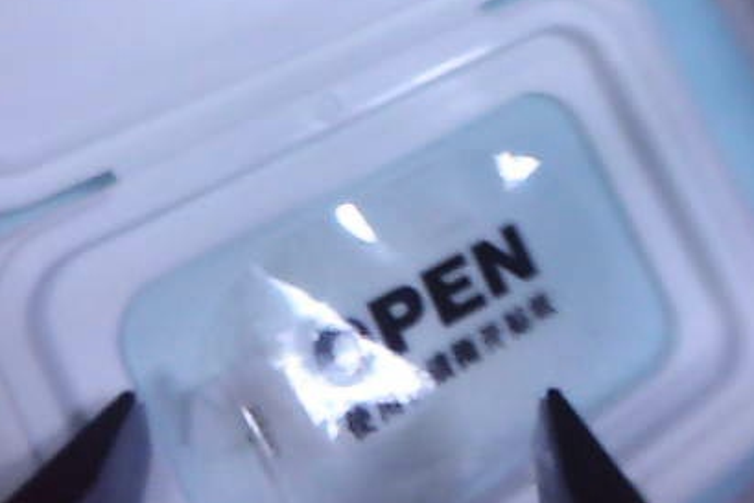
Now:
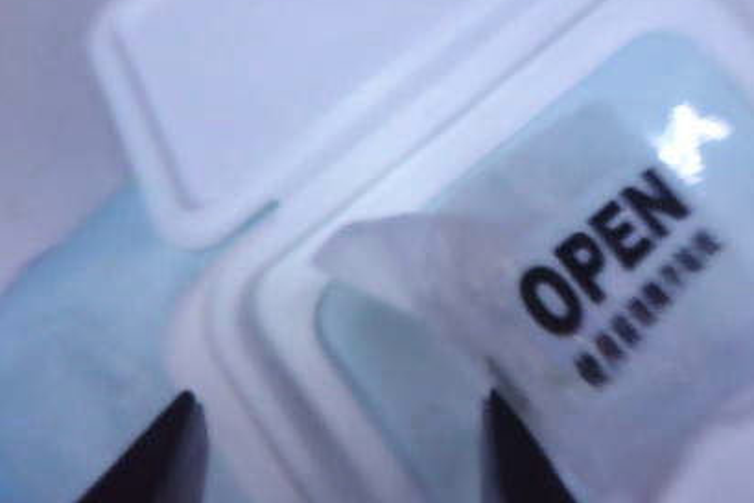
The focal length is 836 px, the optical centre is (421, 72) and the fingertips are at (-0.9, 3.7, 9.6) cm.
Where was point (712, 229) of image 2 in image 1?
[552, 293]
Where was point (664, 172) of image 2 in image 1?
[523, 231]
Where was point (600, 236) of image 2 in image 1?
[427, 290]
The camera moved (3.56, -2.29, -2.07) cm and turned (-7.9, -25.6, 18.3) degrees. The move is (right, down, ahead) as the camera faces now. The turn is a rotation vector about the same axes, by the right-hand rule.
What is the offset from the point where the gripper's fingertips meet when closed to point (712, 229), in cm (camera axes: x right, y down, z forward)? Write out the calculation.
Same point in image 1: (552, 293)
Lens distortion: small
With the camera's turn undone = (552, 293) rotated by (7.9, 25.6, -18.3) degrees = (1041, 78)
Disparity in x = 1041 − 712 = 329 px
Pixels from centre = 1041 − 421 = 620 px
Depth = (focal length × move right − pixels from centre × move ahead) / disparity = (836 × 3.56 − 620 × (-2.07)) / 329 = (2976.16 − (-1283.4)) / 329 = 4259.56 / 329 = 12.9 cm
Right of the camera = (x − centre x) × depth / focal length = (712 − 421) × 12.9 / 836 = 4.5 cm
Down from the camera = (y − centre y) × depth / focal length = (229 − 72) × 12.9 / 836 = 2.4 cm
From the fingertips = (right, down, depth) − fingertips = (4.5, 2.4, 12.9) − (-0.9, 3.7, 9.6) = (5.4, -1.3, 3.3) cm
Is that point where the fingertips would close? no
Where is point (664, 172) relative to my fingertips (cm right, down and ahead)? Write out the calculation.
Same point in image 1: (523, 231)
Lens distortion: small
With the camera's turn undone = (523, 231) rotated by (7.9, 25.6, -18.3) degrees = (980, 19)
Disparity in x = 980 − 664 = 316 px
Pixels from centre = 980 − 421 = 559 px
Depth = (focal length × move right − pixels from centre × move ahead) / disparity = (836 × 3.56 − 559 × (-2.07)) / 316 = (2976.16 − (-1157.13)) / 316 = 4133.29 / 316 = 13.1 cm
Right of the camera = (x − centre x) × depth / focal length = (664 − 421) × 13.1 / 836 = 3.8 cm
Down from the camera = (y − centre y) × depth / focal length = (172 − 72) × 13.1 / 836 = 1.6 cm
From the fingertips = (right, down, depth) − fingertips = (3.8, 1.6, 13.1) − (-0.9, 3.7, 9.6) = (4.7, -2.1, 3.5) cm
Is that point where the fingertips would close? no
